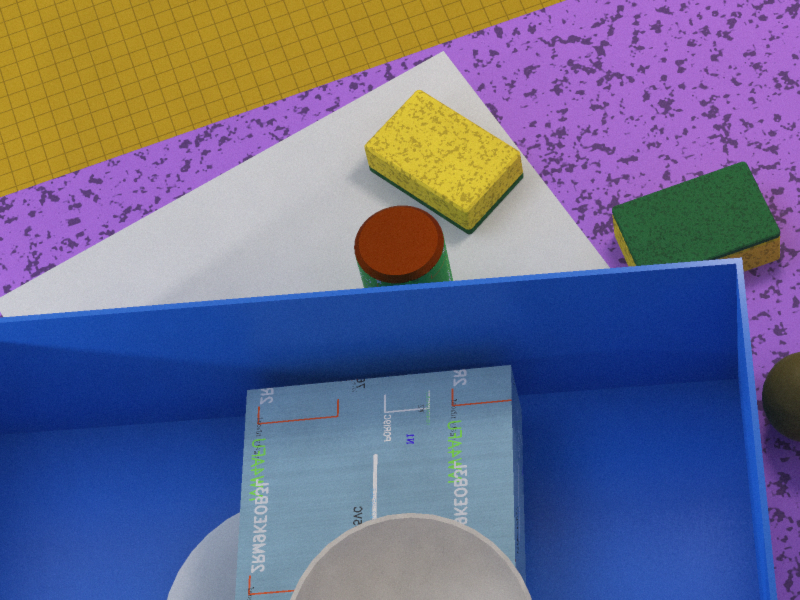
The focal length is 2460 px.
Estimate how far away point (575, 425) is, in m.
1.828
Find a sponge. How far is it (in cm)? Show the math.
Pixel: (700, 222)
Endpoints: (625, 257), (768, 207)
Apparent span = sqrt((768 - 625)^2 + (257 - 207)^2) = 151 px
Physical span: about 11.4 cm
Depth = focal length * physical span / apparent span = 2460 * 11.4 / 151 = 185.7 cm
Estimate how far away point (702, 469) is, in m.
1.797
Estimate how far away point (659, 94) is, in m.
1.971
